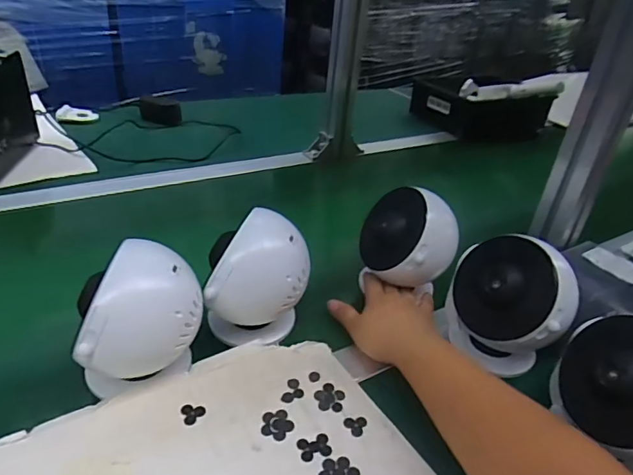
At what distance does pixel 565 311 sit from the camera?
0.407 metres

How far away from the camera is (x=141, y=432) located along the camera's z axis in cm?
37.2

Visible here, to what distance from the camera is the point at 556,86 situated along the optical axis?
1.019m

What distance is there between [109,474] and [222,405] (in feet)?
0.303

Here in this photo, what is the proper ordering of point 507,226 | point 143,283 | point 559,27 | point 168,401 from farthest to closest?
point 559,27, point 507,226, point 168,401, point 143,283

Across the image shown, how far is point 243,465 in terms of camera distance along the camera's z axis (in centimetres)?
35.7

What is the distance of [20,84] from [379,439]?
2.409 ft

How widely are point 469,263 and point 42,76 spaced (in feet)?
3.147

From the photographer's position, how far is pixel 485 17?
5.521 feet

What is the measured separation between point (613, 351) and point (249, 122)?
765 millimetres

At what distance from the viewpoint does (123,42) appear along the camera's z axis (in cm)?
104.7

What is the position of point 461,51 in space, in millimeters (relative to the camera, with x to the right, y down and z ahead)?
(514, -656, 1693)

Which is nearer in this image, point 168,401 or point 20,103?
point 168,401

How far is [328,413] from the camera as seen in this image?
40.2cm

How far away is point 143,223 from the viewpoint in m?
1.165

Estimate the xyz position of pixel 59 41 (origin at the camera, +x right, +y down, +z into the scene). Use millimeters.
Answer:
(-521, -398, 990)

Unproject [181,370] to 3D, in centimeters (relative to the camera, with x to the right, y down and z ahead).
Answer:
(-11.8, 11.7, 42.6)

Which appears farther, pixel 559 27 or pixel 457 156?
pixel 559 27

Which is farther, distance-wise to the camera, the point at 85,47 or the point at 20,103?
the point at 85,47

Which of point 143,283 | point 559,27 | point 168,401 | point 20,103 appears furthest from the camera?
point 559,27

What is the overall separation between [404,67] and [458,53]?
0.254m

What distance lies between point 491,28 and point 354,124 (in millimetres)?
794

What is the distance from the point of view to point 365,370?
44.7 centimetres
